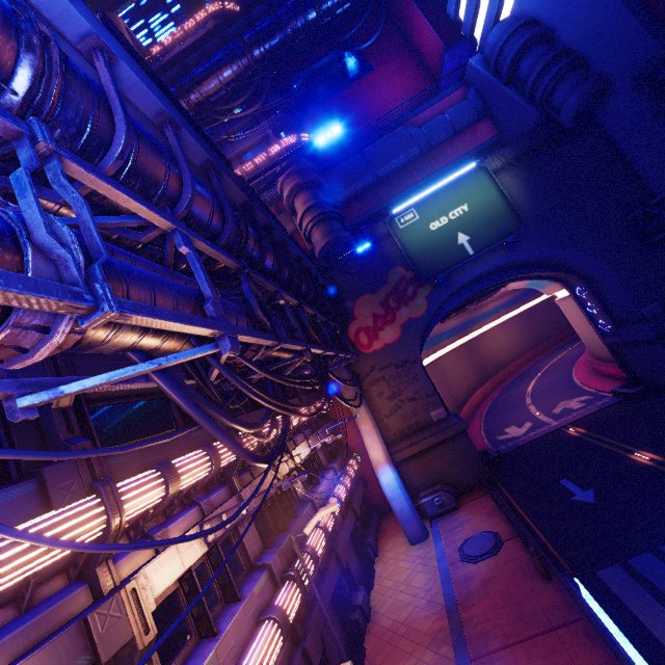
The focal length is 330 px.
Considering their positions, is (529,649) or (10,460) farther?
(529,649)

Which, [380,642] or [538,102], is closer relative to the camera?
[380,642]

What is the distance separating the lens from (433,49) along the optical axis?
3253 centimetres

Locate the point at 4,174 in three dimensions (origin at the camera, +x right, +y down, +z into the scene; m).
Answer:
(-5.08, -2.45, 5.15)

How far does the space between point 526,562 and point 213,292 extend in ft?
50.4

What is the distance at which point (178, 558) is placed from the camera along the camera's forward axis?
298 inches

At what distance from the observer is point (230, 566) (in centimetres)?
980

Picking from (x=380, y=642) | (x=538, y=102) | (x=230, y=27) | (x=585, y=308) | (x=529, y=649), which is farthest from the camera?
(x=230, y=27)

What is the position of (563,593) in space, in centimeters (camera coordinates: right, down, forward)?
(754, 852, 1084)

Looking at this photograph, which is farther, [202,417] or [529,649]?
[529,649]

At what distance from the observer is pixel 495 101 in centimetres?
2391

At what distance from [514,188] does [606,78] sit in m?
6.57

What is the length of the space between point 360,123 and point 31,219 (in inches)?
1595

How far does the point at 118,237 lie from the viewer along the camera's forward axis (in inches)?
290

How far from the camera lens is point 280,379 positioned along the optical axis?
8.07 meters

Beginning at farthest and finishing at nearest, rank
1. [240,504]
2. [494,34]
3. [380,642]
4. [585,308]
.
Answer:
[585,308] → [494,34] → [380,642] → [240,504]

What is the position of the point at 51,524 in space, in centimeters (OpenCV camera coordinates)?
(-448, 306, 530)

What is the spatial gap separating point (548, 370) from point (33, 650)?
4947 centimetres

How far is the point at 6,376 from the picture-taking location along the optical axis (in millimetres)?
4082

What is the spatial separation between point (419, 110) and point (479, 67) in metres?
4.72

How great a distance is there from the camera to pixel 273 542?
11.7 meters

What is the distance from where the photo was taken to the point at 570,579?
11227 mm

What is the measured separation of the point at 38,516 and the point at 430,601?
14341 mm
